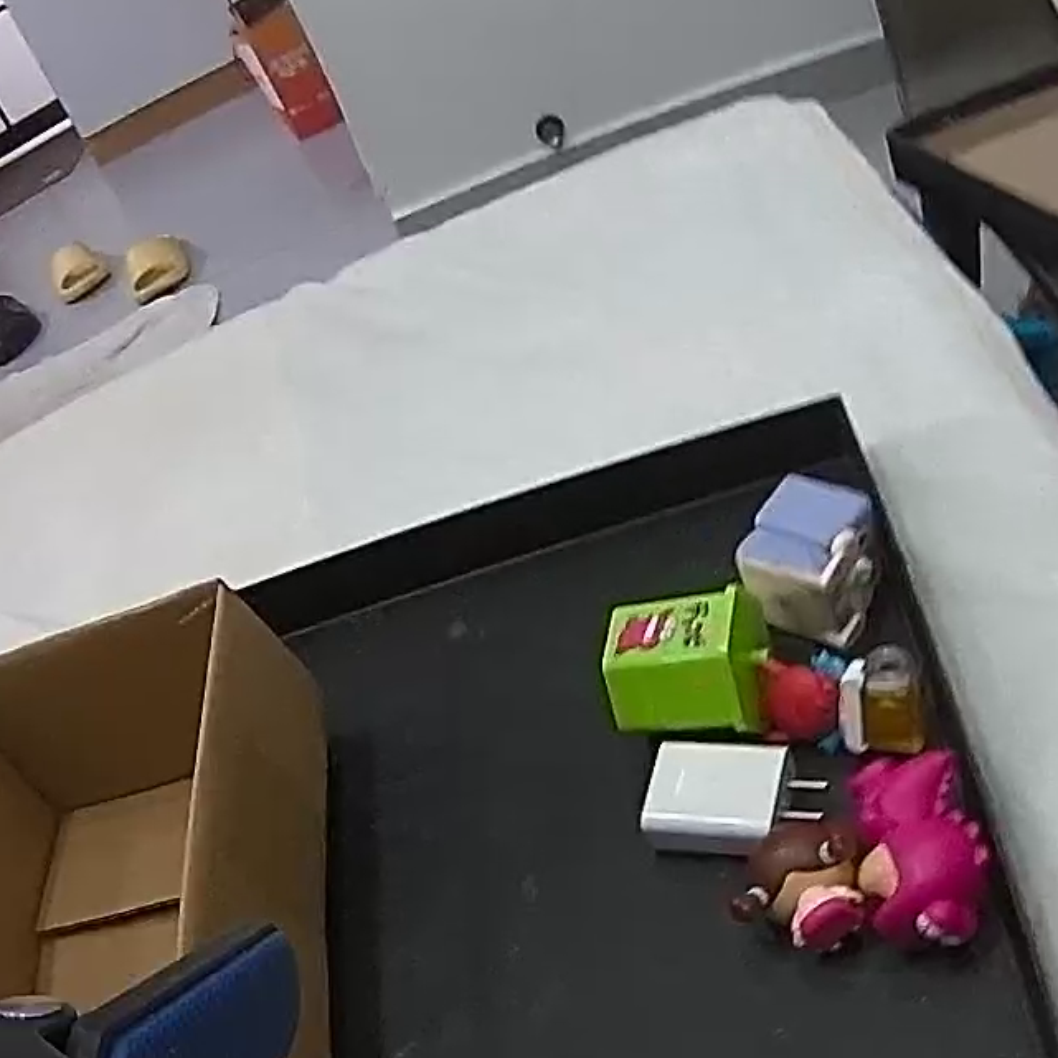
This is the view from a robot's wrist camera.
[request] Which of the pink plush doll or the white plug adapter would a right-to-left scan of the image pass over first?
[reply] the pink plush doll
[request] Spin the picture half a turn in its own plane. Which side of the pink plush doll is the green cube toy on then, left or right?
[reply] right
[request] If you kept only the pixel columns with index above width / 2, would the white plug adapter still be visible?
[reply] yes
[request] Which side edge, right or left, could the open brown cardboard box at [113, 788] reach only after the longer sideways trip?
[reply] right
